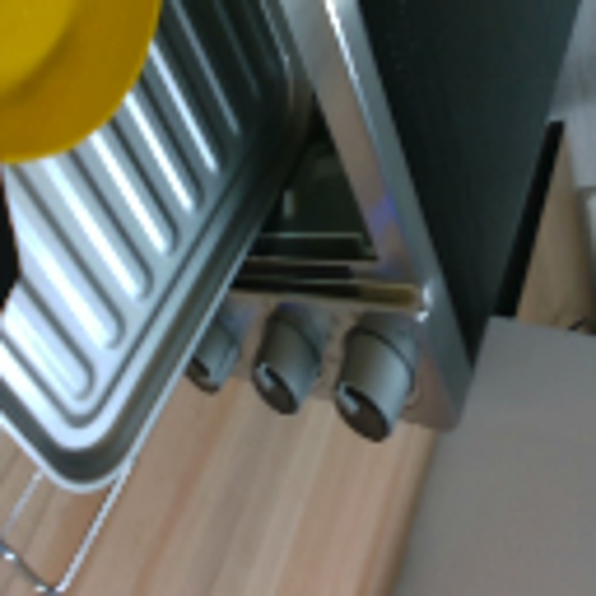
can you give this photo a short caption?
tilted view of a toy-like kitchen stove and sink
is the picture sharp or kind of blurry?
it's kind of blurry, with soft edges and little fine detail.
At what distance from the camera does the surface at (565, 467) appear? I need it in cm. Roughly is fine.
54 centimetres
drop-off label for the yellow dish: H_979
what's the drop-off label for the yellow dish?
the drop-off label for the yellow dish is H_979.
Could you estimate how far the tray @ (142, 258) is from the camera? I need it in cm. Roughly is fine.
27 centimetres
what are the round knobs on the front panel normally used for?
knobs like those are normally turned to control the heat on a stove.
